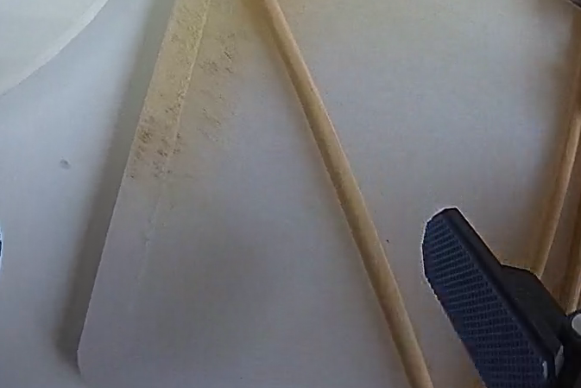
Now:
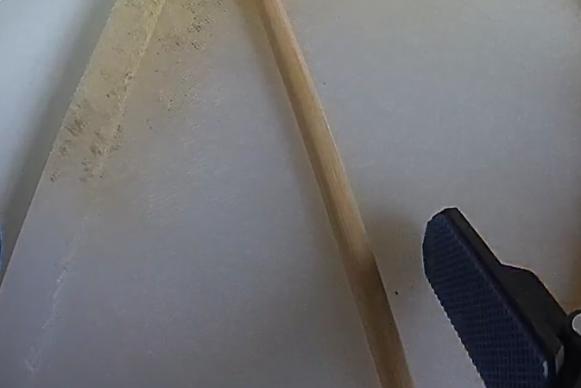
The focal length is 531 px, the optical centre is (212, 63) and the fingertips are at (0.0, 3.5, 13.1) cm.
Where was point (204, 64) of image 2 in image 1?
[236, 84]
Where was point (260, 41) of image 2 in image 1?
[277, 64]
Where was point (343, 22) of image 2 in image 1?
[339, 44]
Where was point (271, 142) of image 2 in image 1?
[291, 142]
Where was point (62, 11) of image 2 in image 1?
[119, 46]
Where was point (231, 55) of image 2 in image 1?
[256, 76]
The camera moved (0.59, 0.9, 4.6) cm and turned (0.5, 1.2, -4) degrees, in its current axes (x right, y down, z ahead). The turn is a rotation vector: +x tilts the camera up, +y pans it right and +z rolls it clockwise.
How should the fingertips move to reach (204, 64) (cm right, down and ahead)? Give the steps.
In image 1: (236, 84)
Lens distortion: small
With the camera's turn undone = (236, 84) rotated by (-0.5, -1.2, 4) degrees = (223, 90)
Parallax in y = 90 - 64 = 26 px
Pixels from centre = 90 - 63 = 27 px
Depth = (focal length × move down - pixels from centre × move ahead) / parallax = (531 × 0.9 - 27 × 4.6) / 26 = (477.9 - 124.2) / 26 = 353.7 / 26 = 13.6 cm
Right of the camera = (x - centre x) × depth / focal length = (204 - 212) × 13.6 / 531 = -0.2 cm
Down from the camera = (y - centre y) × depth / focal length = (64 - 63) × 13.6 / 531 = 0.0 cm
Offset = (right, down, depth) - fingertips = (-0.2, 0.0, 13.6) - (0.0, 3.5, 13.1) = (-0.2, -3.5, 0.5) cm
Would the fingertips close on that exact spot? no
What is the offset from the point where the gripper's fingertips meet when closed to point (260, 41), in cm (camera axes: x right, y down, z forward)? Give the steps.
In image 1: (277, 64)
Lens distortion: small
With the camera's turn undone = (277, 64) rotated by (-0.5, -1.2, 4) degrees = (265, 73)
Parallax in y = 73 - 41 = 32 px
Pixels from centre = 73 - 63 = 10 px
Depth = (focal length × move down - pixels from centre × move ahead) / parallax = (531 × 0.9 - 10 × 4.6) / 32 = (477.9 - 46) / 32 = 431.9 / 32 = 13.5 cm
Right of the camera = (x - centre x) × depth / focal length = (260 - 212) × 13.5 / 531 = 1.2 cm
Down from the camera = (y - centre y) × depth / focal length = (41 - 63) × 13.5 / 531 = -0.6 cm
Offset = (right, down, depth) - fingertips = (1.2, -0.6, 13.5) - (0.0, 3.5, 13.1) = (1.2, -4.1, 0.4) cm
Would the fingertips close on that exact spot? no
